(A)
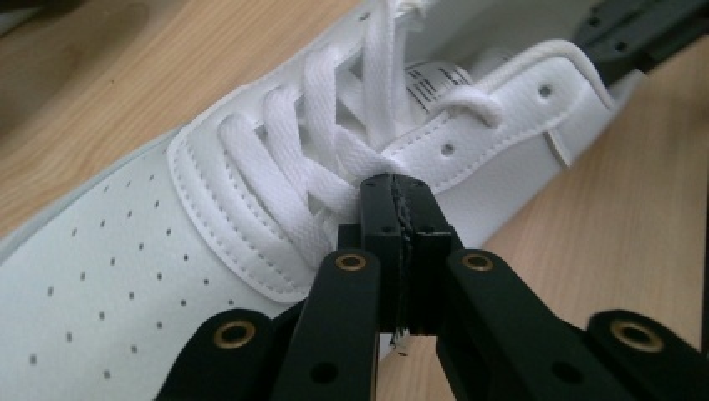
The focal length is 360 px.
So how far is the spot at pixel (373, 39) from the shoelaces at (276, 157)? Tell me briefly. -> Straight line: 4.5 centimeters.
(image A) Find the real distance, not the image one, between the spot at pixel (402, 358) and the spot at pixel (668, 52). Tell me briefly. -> 14.7 centimeters
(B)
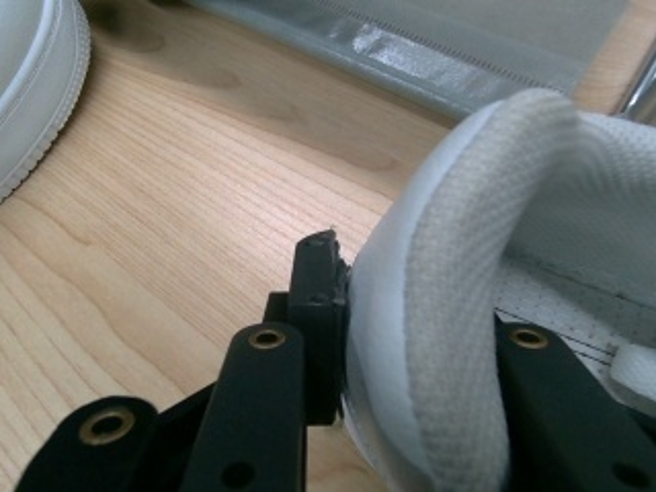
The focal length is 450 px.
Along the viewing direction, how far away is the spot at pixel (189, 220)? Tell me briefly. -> Close to 18.0 centimeters.
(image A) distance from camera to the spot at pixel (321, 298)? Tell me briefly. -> About 6.2 centimeters.
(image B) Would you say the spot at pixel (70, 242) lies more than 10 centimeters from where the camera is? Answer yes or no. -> Yes.
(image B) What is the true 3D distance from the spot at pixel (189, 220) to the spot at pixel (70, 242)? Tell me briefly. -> Just about 5.2 centimeters.
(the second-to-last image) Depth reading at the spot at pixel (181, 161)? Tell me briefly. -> 10.5 centimeters.
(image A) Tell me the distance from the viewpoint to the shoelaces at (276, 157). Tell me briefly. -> Its depth is about 10.3 centimeters.
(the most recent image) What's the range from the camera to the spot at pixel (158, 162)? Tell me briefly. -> It's roughly 19.3 centimeters from the lens.
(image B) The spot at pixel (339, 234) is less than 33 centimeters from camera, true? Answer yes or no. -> Yes.
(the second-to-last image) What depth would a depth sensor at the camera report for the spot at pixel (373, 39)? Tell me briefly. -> Somewhere near 10.6 centimeters.
